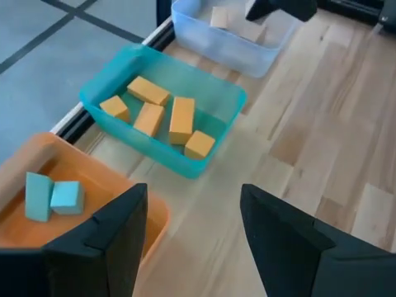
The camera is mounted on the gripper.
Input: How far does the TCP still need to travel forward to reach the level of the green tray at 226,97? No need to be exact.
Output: Around 11 inches.
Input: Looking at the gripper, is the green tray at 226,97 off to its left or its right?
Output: Right.
